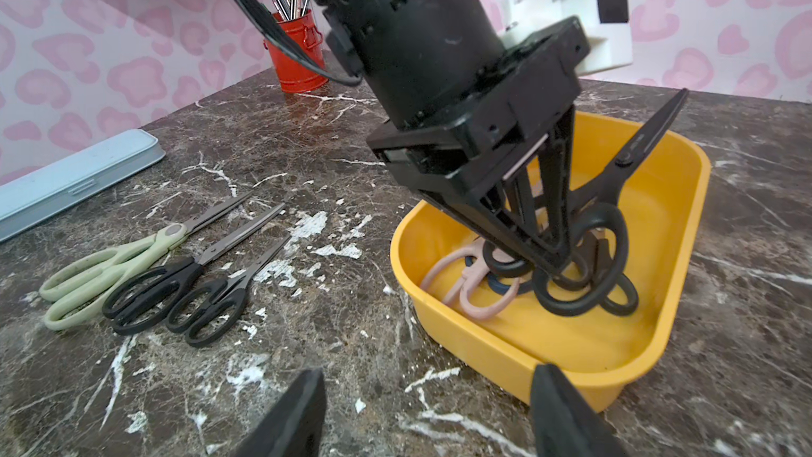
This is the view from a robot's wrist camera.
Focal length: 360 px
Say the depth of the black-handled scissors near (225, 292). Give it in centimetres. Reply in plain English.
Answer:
Approximately 30.9 centimeters.
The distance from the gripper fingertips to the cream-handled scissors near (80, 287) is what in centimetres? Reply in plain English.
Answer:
Around 39.5 centimeters, I'd say.
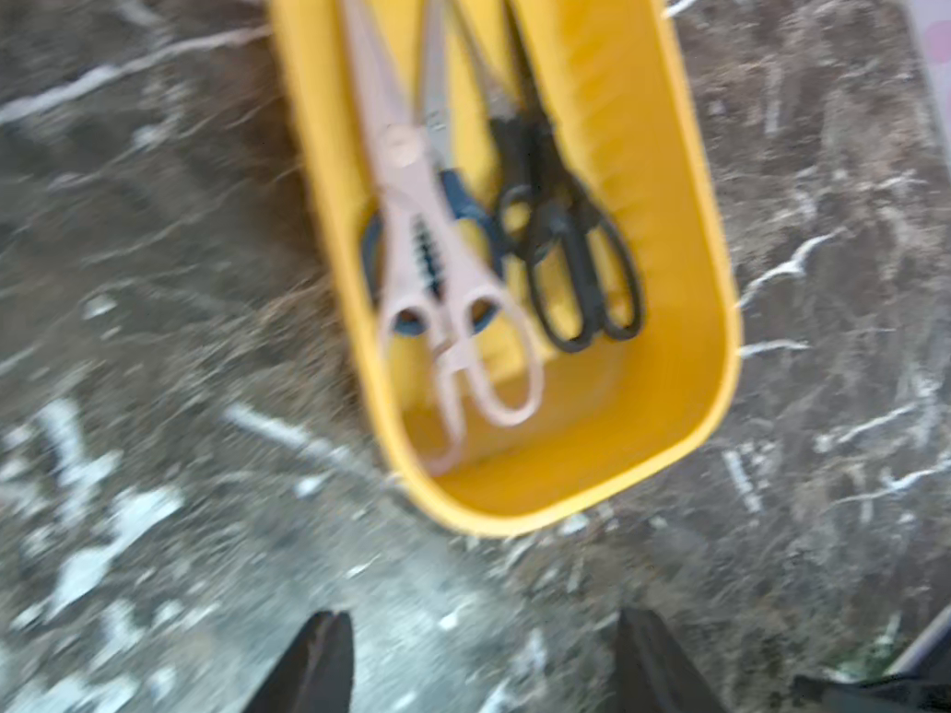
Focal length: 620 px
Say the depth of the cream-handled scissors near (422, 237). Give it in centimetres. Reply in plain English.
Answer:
Approximately 26.1 centimeters.
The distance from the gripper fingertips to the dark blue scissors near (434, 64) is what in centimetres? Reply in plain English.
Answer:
Around 24.0 centimeters, I'd say.
